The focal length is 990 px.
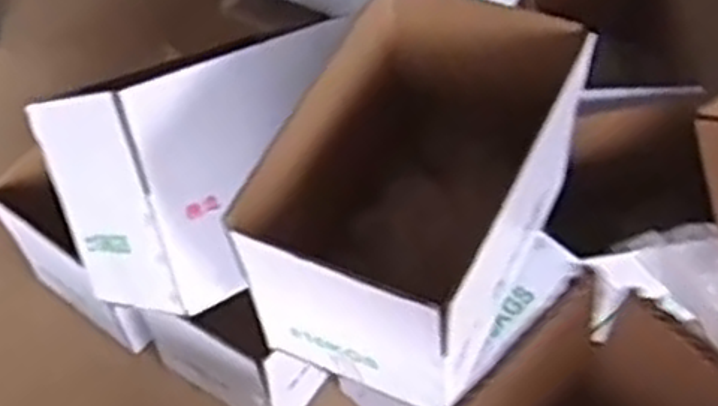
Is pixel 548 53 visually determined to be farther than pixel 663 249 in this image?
No

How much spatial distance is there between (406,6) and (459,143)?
7.62 inches

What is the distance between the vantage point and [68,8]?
2307 mm

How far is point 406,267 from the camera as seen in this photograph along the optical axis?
1.295m

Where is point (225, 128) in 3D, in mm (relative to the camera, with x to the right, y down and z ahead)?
(-177, -99, 1303)

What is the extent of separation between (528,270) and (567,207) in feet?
0.759

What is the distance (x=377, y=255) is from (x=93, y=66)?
1.293 meters

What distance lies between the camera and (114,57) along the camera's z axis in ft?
7.617

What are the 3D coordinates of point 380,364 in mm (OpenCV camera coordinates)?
(25, 189, 1154)

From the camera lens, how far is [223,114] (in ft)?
4.279

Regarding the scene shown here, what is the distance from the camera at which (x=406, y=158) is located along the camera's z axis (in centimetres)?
128.2

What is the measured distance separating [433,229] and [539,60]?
10.17 inches

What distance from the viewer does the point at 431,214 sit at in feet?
4.297

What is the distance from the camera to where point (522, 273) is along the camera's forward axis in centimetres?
133.0

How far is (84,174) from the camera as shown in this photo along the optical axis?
128.3 centimetres

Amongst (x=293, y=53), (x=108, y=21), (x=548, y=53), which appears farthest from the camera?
(x=108, y=21)

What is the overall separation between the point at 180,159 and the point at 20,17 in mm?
1243

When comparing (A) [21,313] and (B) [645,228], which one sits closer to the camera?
(B) [645,228]

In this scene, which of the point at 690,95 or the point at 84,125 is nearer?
the point at 84,125

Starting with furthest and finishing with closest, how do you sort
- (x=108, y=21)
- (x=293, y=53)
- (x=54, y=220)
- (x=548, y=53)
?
(x=108, y=21)
(x=54, y=220)
(x=293, y=53)
(x=548, y=53)

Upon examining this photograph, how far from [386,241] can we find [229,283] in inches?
8.25

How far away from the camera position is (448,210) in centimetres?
131.9

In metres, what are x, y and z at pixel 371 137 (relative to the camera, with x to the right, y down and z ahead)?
(0.015, -0.082, 1.254)
